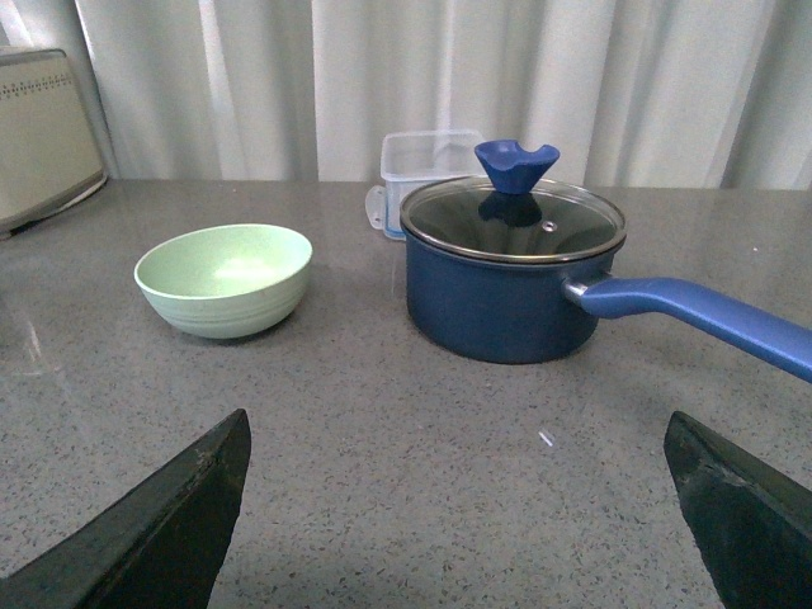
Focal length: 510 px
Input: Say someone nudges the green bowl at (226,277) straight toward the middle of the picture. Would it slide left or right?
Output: right
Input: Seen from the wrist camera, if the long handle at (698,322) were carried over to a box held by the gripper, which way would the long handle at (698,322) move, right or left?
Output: left
